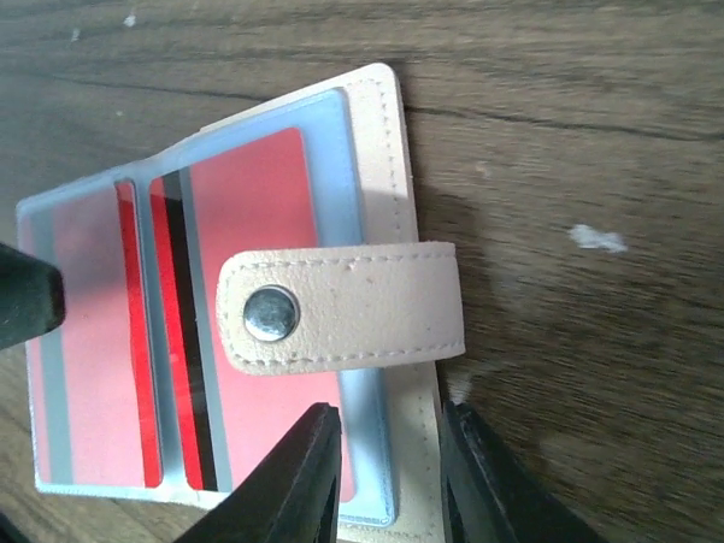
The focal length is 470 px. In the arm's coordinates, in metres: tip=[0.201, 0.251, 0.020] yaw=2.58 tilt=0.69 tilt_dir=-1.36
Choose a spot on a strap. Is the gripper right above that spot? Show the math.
Strap: pixel (348, 308)
Going straight down, the gripper lands at: (399, 427)
Offset right in the image: about 0.000 m
Offset up in the image: about 0.026 m
Image right, in the arm's axes = (cos(yaw), sin(yaw)) = (cos(2.58), sin(2.58)) = (-0.846, 0.533)
Image up, in the arm's axes = (-sin(yaw), cos(yaw)) = (-0.533, -0.846)
Move = offset right * image right + offset up * image up = 0.000 * (-0.846, 0.533) + 0.026 * (-0.533, -0.846) = (-0.014, -0.022) m
Target = tip + move = (0.201, 0.251) + (-0.014, -0.022) = (0.187, 0.229) m
Distance to move = sqrt((-0.014)^2 + (-0.022)^2) = 0.026 m
Lined up (within 0.02 m)? 0.026 >= 0.02, so no
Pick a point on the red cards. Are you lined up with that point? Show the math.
Red cards: pixel (260, 216)
Going straight down, the gripper lands at: (399, 427)
Offset right in the image: about -0.033 m
Offset up in the image: about 0.047 m
Image right, in the arm's axes = (cos(yaw), sin(yaw)) = (cos(2.58), sin(2.58)) = (-0.846, 0.533)
Image up, in the arm's axes = (-sin(yaw), cos(yaw)) = (-0.533, -0.846)
Move = offset right * image right + offset up * image up = -0.033 * (-0.846, 0.533) + 0.047 * (-0.533, -0.846) = (0.003, -0.057) m
Target = tip + move = (0.201, 0.251) + (0.003, -0.057) = (0.204, 0.194) m
Distance to move = sqrt(0.003^2 + (-0.057)^2) = 0.057 m
Lined up (within 0.02 m)? 0.057 >= 0.02, so no
